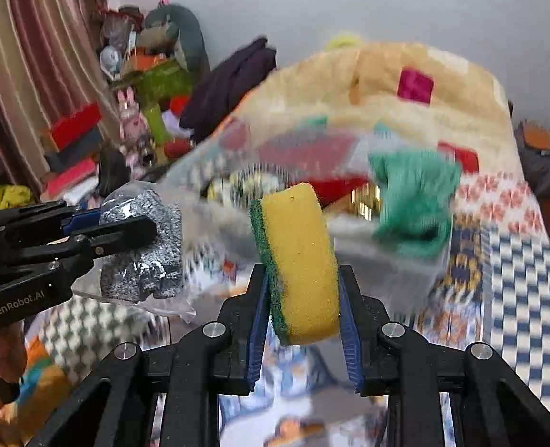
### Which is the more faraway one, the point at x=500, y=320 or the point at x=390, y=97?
point at x=390, y=97

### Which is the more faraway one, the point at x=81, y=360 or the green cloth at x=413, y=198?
point at x=81, y=360

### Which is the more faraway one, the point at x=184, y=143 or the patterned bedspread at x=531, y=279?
point at x=184, y=143

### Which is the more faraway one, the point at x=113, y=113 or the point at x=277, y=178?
point at x=113, y=113

